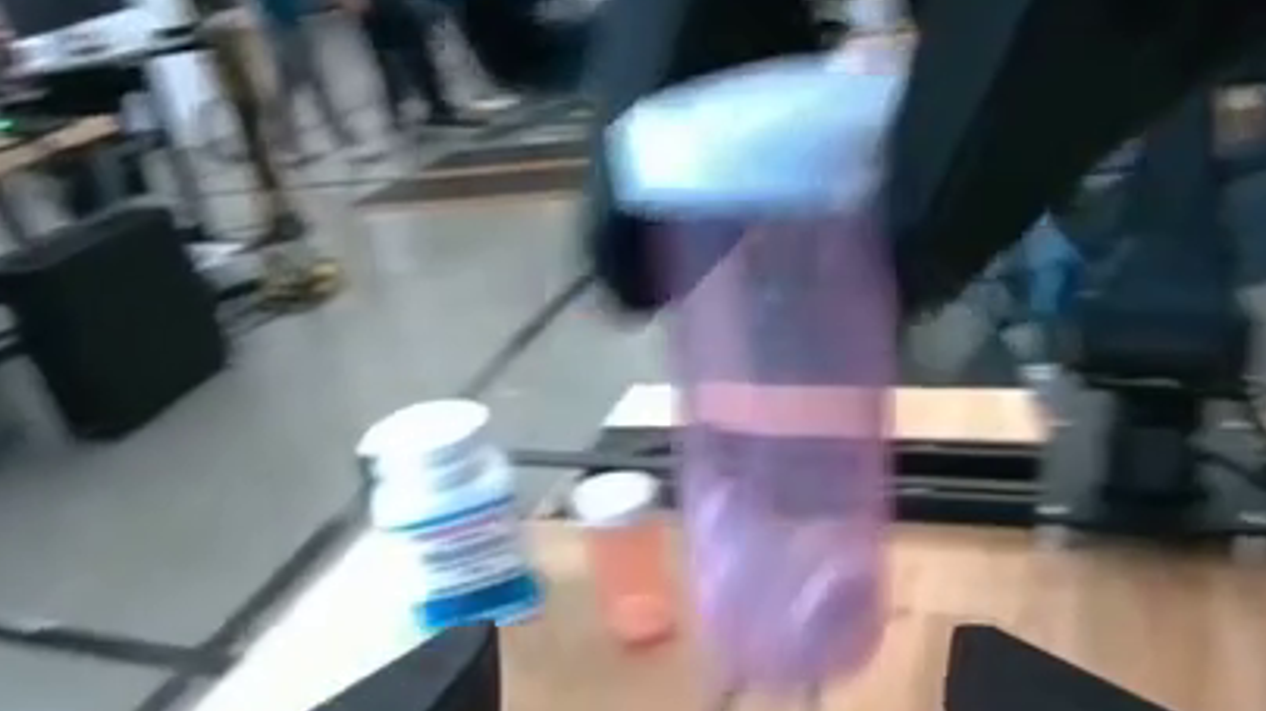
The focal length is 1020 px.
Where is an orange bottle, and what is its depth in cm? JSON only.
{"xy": [615, 502], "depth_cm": 35.2}
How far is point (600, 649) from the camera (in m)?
0.38
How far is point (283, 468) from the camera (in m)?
2.86
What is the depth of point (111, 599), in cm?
239.7
